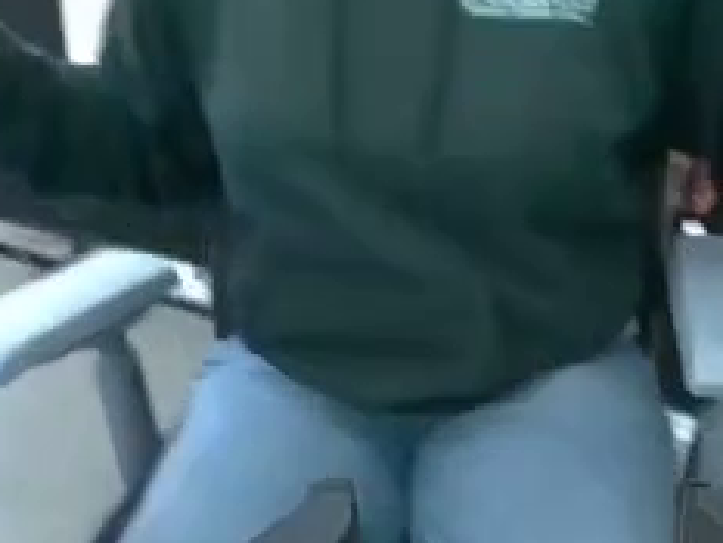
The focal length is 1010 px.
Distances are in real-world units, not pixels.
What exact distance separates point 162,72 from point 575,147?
1.046 ft

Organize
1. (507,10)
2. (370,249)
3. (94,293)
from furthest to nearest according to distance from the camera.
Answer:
1. (94,293)
2. (370,249)
3. (507,10)

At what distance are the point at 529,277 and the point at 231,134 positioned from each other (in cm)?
23.4

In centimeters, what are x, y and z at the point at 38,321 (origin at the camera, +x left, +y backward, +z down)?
(28.9, -92.8, 4.7)

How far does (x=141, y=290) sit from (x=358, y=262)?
0.367m

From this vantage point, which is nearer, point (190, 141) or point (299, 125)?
point (299, 125)

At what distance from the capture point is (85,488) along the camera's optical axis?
195.1cm

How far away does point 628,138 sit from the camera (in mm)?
677

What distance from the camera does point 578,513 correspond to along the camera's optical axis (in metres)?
0.707

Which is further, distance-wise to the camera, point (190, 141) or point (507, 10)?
point (190, 141)

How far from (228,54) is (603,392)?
0.373 meters

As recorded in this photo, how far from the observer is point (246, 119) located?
2.323 feet

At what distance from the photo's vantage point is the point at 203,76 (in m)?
0.746

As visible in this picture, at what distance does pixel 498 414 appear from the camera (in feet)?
2.506

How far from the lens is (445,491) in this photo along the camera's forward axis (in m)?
0.756

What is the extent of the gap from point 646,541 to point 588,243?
8.80 inches

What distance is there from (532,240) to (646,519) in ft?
0.746

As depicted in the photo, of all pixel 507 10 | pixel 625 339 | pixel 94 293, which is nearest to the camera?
pixel 507 10

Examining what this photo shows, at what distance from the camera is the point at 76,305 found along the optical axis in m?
0.966

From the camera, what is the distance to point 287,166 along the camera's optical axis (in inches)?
27.86

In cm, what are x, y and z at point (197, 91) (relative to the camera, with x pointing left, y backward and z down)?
(12.1, -77.1, -13.2)

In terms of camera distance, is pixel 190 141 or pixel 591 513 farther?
pixel 190 141

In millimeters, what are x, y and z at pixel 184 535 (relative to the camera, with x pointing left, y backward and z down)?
(132, -754, 199)
